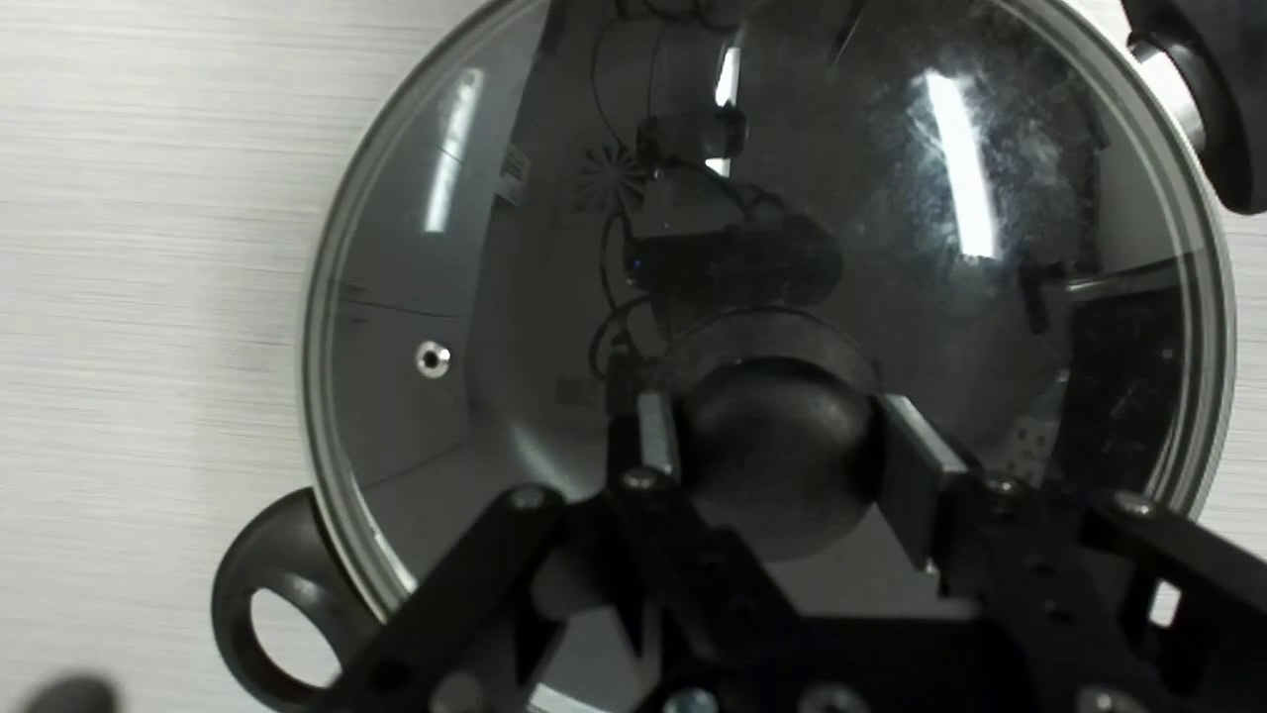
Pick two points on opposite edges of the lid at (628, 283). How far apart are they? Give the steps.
Real span ~ 23.9 cm
Endpoints: (306, 325), (1209, 208)
Span in pixels = sqrt((1209 - 306)**2 + (325 - 208)**2) = 911 px
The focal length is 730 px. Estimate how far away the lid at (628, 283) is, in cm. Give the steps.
Depth = focal length * real span / span in pixels = 730 * 23.9 / 911 = 19.2 cm
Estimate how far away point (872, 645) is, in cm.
9.1
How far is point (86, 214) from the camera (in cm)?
31.8
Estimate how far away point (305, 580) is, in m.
0.225
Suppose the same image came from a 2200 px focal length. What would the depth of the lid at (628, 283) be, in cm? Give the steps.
Depth = focal length * real span / span in pixels = 2200 * 23.9 / 911 = 57.7 cm
